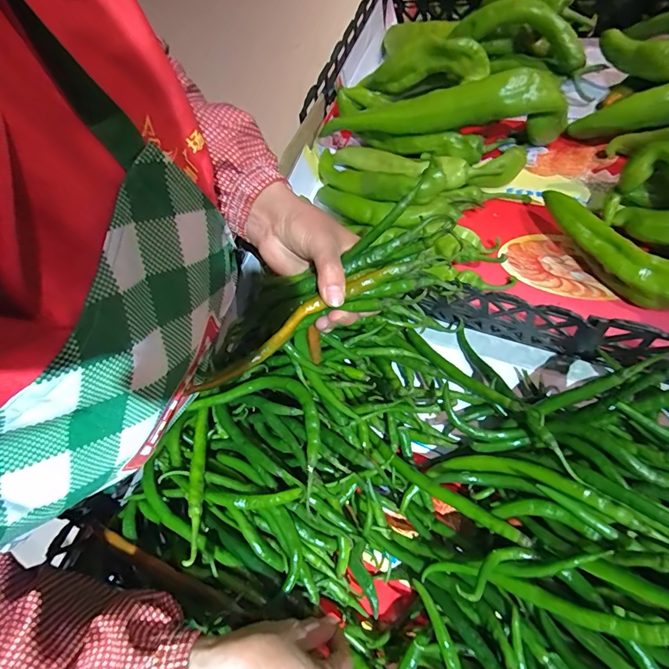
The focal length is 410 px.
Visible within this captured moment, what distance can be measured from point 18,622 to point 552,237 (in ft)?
1.918

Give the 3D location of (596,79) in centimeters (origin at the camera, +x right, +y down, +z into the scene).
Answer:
(33.4, -32.6, 52.4)

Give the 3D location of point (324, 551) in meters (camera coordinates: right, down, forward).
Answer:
(-0.009, 0.211, 0.399)

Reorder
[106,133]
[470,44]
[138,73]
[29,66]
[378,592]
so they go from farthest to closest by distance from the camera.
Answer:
[470,44], [378,592], [138,73], [106,133], [29,66]

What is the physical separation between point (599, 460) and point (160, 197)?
38.0cm

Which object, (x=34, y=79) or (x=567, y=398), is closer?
(x=34, y=79)

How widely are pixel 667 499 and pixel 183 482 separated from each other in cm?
41.4

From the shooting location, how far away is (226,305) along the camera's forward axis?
0.343m

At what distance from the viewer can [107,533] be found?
0.399 meters

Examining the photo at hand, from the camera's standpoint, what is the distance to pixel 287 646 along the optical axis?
11.54 inches

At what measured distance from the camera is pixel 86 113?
200mm

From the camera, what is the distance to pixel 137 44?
223 millimetres

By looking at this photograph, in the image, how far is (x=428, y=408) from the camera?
1.338 ft

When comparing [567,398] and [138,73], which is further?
[567,398]

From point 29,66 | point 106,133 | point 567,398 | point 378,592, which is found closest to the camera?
point 29,66

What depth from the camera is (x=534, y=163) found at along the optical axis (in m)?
0.523

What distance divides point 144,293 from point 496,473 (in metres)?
0.319

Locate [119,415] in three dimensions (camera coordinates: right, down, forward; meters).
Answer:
(-0.125, 0.047, 0.239)

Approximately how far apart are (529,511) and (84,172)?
39.0 centimetres

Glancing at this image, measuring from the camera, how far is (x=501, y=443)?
0.384m

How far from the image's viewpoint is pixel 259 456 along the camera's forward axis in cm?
40.1

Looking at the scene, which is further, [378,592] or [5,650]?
[378,592]

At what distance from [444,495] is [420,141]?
415 mm
